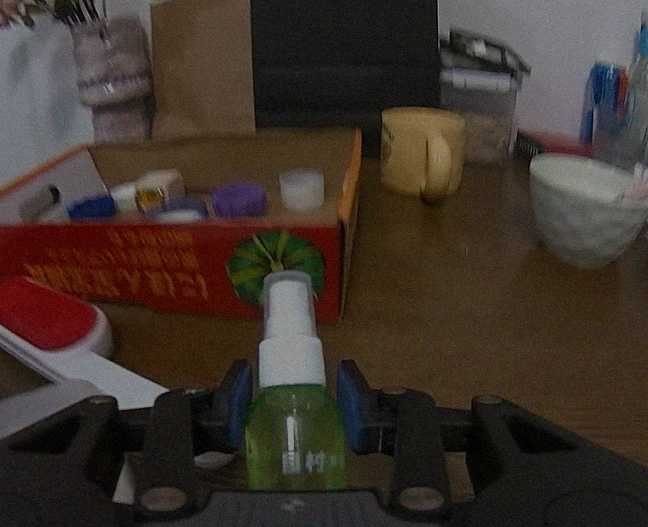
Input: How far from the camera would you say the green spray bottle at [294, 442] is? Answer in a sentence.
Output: The camera is separated from the green spray bottle at [294, 442] by 11.3 centimeters.
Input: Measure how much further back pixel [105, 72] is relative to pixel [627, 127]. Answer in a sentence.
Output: Pixel [105, 72] is more remote from the camera than pixel [627, 127] by 10.0 centimeters.
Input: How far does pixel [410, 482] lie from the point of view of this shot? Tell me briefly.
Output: The z-distance from the camera to pixel [410, 482] is 6.2 centimeters.
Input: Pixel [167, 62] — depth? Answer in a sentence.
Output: The distance from the camera to pixel [167, 62] comes out to 64.2 centimeters.
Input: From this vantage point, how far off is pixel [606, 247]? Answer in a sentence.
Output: Seen from the camera, pixel [606, 247] lies at a depth of 30.6 centimeters.
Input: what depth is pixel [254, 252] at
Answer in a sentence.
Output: The estimated depth of pixel [254, 252] from the camera is 25.0 centimeters.
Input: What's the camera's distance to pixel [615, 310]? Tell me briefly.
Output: Pixel [615, 310] is at a depth of 27.5 centimeters.
